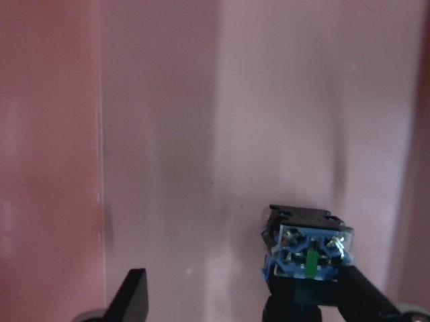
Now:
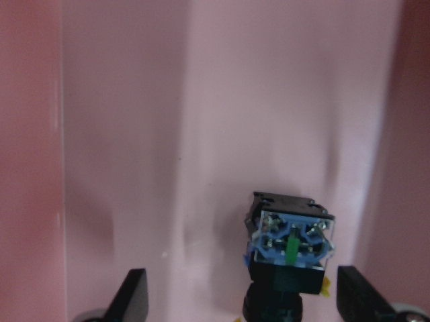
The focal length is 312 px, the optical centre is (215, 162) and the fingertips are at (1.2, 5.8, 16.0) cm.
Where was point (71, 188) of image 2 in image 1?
[110, 212]
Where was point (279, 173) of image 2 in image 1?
[295, 186]
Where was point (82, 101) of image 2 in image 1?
[120, 132]
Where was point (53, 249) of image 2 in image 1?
[94, 264]
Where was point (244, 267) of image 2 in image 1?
[263, 279]
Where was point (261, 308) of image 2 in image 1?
[279, 319]
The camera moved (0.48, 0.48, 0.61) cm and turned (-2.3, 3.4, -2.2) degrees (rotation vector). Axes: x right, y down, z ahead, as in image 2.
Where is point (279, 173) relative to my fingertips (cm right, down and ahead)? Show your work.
In image 1: (295, 186)
Lens distortion: small
Corrected for the turn = (295, 186) rotated by (2.3, -3.4, 2.2) degrees = (275, 176)
Parallax in x = 275 - 279 = -4 px, too small to triangulate
Depth ≈ 16.0 cm
Right of the camera = (x - centre x) × depth / focal length = (279 - 215) × 16.0 / 312 = 3.3 cm
Down from the camera = (y - centre y) × depth / focal length = (173 - 162) × 16.0 / 312 = 0.6 cm
Offset = (right, down, depth) - fingertips = (3.3, 0.6, 16.0) - (1.2, 5.8, 16.0) = (2.1, -5.2, 0.0) cm
Between the fingers? no
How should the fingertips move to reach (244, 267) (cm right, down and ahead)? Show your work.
In image 1: (263, 279)
Lens distortion: small
Corrected for the turn = (263, 279) rotated by (2.3, -3.4, 2.2) degrees = (239, 266)
Parallax in x = 239 - 244 = -5 px, too small to triangulate
Depth ≈ 17.1 cm
Right of the camera = (x - centre x) × depth / focal length = (244 - 215) × 17.1 / 312 = 1.6 cm
Down from the camera = (y - centre y) × depth / focal length = (267 - 162) × 17.1 / 312 = 5.8 cm
Offset = (right, down, depth) - fingertips = (1.6, 5.8, 17.1) - (1.2, 5.8, 16.0) = (0.4, 0.0, 1.1) cm
Between the fingers? maybe
